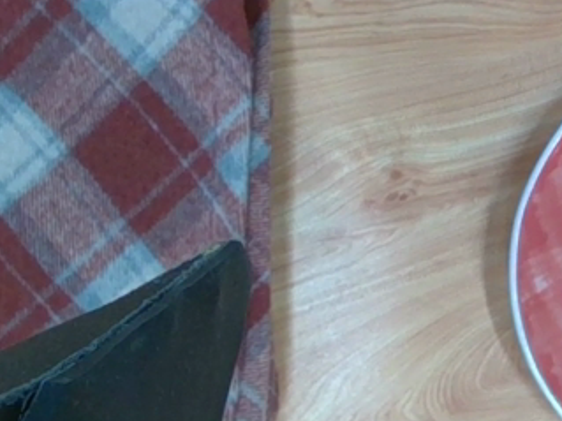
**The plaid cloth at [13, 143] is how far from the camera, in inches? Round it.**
15 in

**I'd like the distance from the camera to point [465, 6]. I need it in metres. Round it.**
0.36 m

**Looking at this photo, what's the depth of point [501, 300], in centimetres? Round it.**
36 cm

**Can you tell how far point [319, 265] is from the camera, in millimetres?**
377 mm

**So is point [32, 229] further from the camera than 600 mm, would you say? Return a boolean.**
false

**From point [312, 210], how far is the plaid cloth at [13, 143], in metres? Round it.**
0.14 m

